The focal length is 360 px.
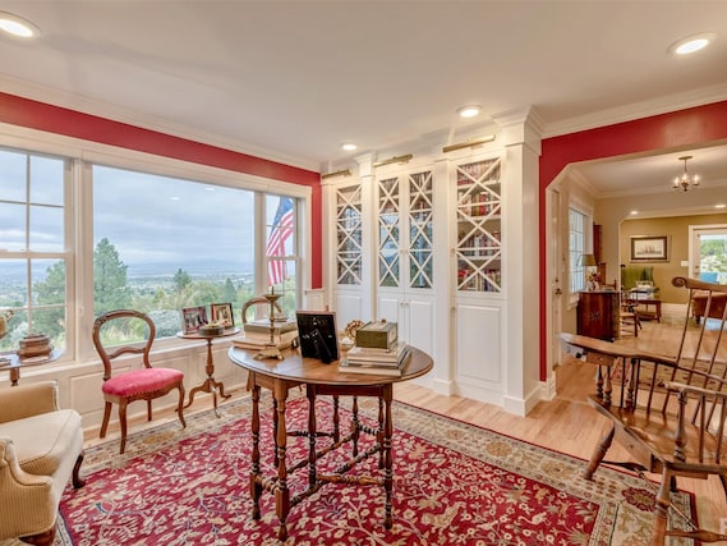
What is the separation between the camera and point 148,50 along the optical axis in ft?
6.88

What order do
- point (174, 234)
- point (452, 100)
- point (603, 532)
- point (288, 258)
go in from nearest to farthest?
point (603, 532) < point (452, 100) < point (174, 234) < point (288, 258)

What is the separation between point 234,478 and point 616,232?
7.45 meters

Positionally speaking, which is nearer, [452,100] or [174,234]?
[452,100]

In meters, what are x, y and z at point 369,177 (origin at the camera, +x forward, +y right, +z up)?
(4.01, 0.08, 1.08)

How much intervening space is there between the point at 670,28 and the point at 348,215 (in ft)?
10.2

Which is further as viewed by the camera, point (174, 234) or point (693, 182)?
point (693, 182)

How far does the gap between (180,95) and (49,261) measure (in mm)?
1576

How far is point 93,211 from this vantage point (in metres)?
2.88

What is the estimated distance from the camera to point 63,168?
2742 mm

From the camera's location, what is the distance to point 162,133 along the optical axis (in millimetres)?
3157

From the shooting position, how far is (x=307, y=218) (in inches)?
173

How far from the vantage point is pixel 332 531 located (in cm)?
170

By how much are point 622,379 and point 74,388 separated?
11.9 ft

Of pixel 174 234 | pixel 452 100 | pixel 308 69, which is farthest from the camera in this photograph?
pixel 174 234

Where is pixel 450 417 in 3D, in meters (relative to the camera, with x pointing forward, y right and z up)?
(2.94, 0.72, -1.19)

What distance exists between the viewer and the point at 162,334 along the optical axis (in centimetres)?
332

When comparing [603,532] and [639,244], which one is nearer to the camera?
[603,532]

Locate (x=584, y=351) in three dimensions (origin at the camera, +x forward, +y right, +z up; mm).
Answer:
(1881, 1173, -413)

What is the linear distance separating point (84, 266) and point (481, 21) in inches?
125

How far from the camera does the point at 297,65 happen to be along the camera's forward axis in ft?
7.41

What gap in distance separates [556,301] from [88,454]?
4.56 m

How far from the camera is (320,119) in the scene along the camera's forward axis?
310 centimetres
